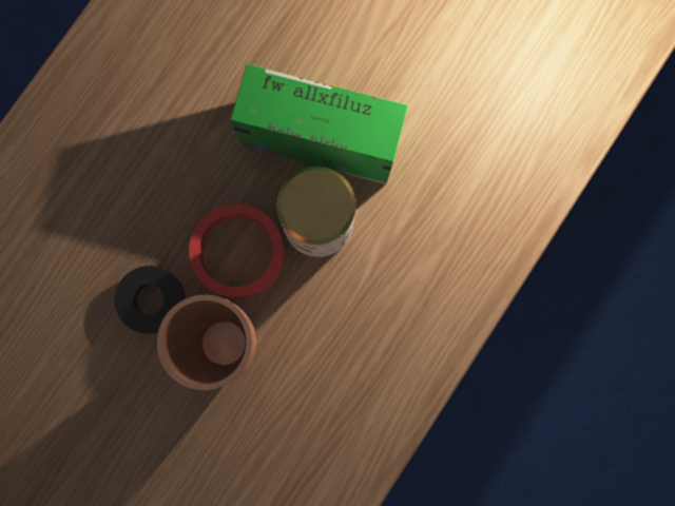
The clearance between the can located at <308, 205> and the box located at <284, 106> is 22 millimeters.
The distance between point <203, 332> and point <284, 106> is 248 millimeters.
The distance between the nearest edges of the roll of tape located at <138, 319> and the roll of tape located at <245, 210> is 20 millimeters.
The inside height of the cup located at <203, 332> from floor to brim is 128 millimeters.
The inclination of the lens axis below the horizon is 83°.
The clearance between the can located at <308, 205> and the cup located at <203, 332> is 82 millimeters.
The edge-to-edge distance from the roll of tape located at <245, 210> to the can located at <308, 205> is 5 millimeters.
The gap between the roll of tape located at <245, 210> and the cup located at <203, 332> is 15 millimeters.
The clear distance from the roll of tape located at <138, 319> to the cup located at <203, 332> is 22 millimeters.
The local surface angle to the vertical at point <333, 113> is 90°.
